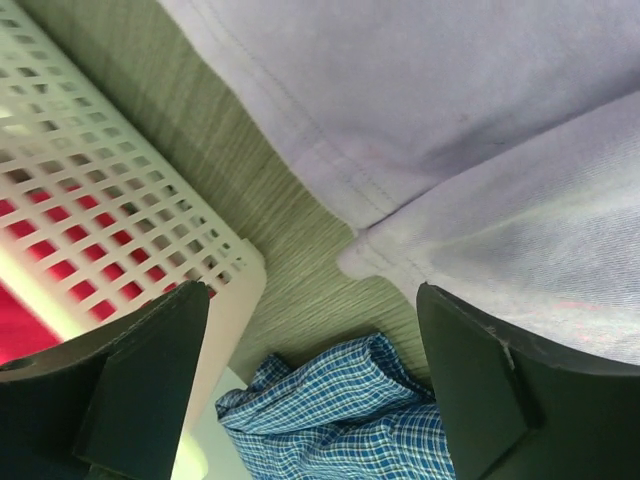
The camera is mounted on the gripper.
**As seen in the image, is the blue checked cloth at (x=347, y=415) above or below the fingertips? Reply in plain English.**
The blue checked cloth at (x=347, y=415) appears below the fingertips in the image.

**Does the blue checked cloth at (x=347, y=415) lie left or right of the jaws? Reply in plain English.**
To grasp the blue checked cloth at (x=347, y=415), the jaws have to slide right.

